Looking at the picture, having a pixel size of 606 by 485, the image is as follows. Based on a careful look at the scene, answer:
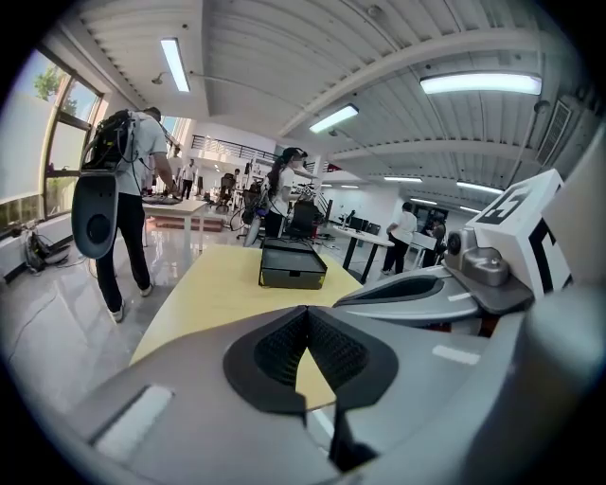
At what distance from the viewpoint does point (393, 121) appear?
7.870 meters

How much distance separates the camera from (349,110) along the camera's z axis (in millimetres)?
6674

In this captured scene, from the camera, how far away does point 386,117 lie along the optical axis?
771.6 centimetres
